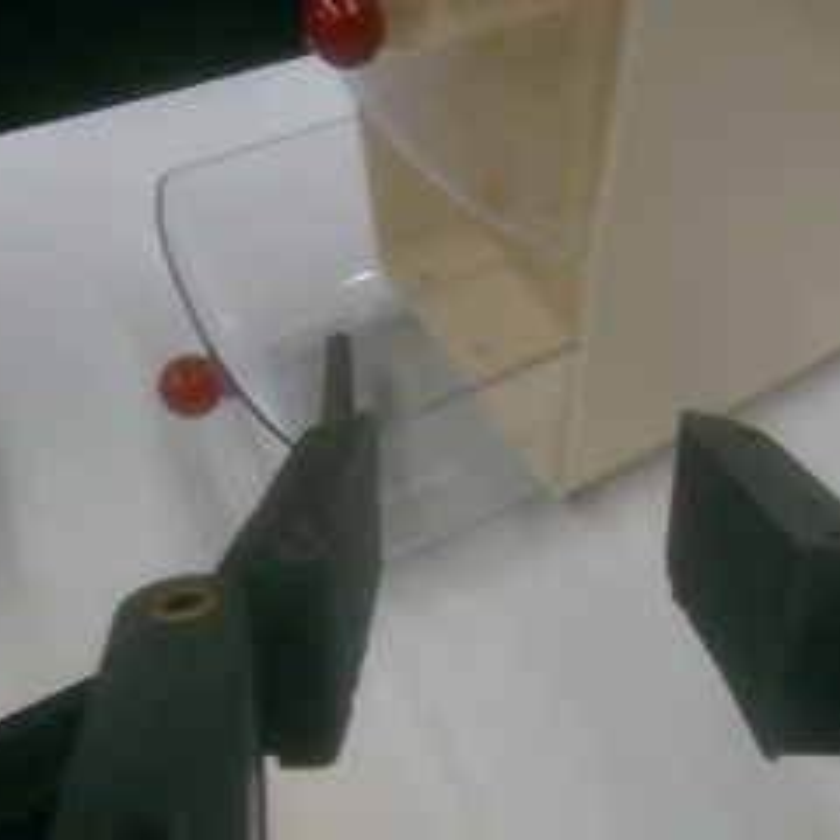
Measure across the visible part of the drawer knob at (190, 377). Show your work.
Actual span: about 1.6 cm
Edge pixels: (190, 355), (190, 414)
Apparent span = 414 - 355 = 59 px
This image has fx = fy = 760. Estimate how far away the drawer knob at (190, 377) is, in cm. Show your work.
Depth = focal length * actual span / apparent span = 760 * 1.6 / 59 = 20.6 cm
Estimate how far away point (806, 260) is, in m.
0.20
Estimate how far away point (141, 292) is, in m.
0.32
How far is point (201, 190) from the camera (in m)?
0.24
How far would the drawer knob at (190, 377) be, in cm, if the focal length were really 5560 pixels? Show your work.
Depth = focal length * actual span / apparent span = 5560 * 1.6 / 59 = 150.8 cm
